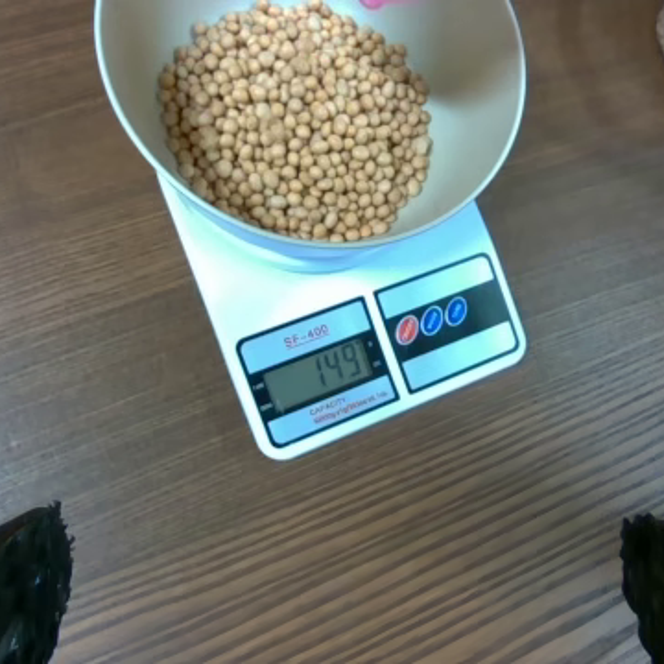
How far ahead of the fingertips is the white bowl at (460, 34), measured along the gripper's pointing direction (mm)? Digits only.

239

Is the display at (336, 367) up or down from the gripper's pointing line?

down

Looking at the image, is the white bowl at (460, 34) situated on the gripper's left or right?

right

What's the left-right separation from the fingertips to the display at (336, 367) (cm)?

1.2 left

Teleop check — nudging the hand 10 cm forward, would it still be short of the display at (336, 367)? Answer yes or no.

Yes

